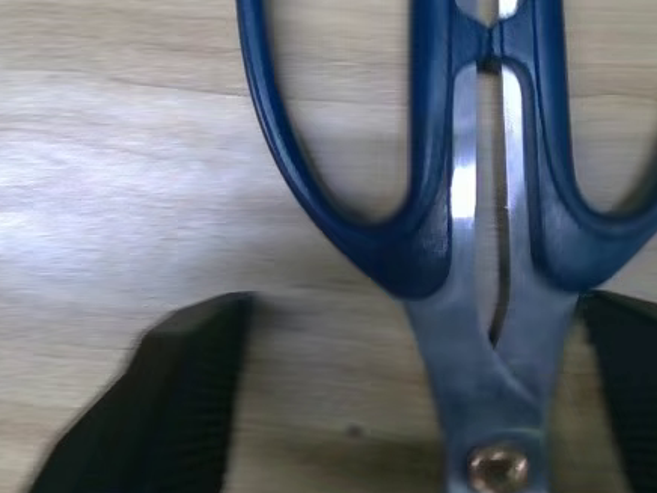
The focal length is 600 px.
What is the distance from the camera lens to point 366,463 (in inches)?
4.07

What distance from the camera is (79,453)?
0.214ft

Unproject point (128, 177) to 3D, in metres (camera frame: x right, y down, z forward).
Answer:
(-0.035, -0.012, 0.108)

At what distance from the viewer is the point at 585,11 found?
0.335 ft

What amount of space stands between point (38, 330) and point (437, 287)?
71mm

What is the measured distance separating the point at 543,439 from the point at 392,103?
62 millimetres

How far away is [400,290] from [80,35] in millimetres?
72

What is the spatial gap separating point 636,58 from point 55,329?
114mm

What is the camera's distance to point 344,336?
0.10 m

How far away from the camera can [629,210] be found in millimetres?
100

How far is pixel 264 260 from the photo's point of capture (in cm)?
10.5

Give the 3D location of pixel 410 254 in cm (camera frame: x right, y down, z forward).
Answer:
(1.3, 0.1, 9.3)

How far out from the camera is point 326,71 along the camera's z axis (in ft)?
0.34

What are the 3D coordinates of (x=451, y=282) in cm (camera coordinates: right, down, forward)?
(2.0, 0.6, 9.3)

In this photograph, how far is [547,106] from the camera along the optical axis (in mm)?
91

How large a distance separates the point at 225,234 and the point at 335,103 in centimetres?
3.0

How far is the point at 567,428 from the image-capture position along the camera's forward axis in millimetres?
100
